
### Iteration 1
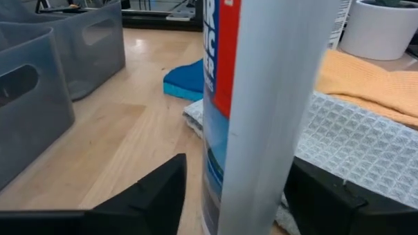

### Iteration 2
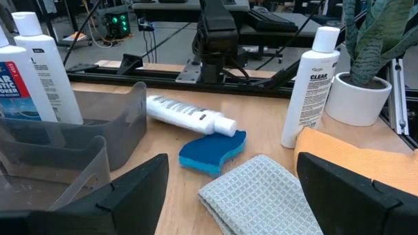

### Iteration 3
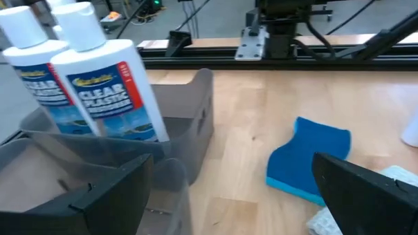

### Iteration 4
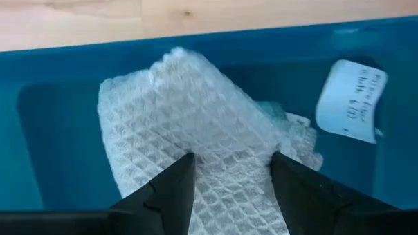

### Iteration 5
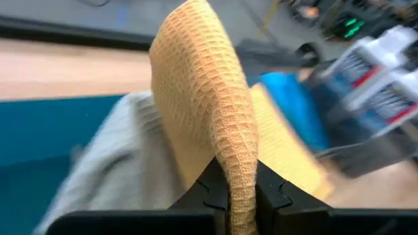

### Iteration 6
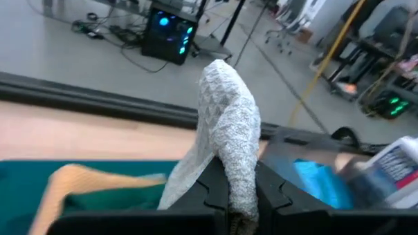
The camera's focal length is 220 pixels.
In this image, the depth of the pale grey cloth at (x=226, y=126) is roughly 9.5 cm.
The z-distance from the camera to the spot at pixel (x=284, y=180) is 7.5 cm.
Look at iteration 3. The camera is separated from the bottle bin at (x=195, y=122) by 21.8 cm.
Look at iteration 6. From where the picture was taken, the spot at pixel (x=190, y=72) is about 240.8 cm away.
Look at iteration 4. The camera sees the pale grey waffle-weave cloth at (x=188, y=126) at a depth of 10.7 cm.
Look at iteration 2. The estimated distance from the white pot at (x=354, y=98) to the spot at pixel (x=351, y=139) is 7.4 cm.
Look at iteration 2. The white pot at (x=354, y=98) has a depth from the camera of 39.7 cm.
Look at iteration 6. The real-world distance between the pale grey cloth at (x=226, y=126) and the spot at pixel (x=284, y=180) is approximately 3.2 cm.
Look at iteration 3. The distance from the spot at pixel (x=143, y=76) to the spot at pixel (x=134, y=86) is 1.3 cm.
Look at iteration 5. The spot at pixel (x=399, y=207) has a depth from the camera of 37.7 cm.
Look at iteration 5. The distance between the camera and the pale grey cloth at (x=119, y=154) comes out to 13.8 cm.
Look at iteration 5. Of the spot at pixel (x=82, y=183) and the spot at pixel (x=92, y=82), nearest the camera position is the spot at pixel (x=82, y=183).
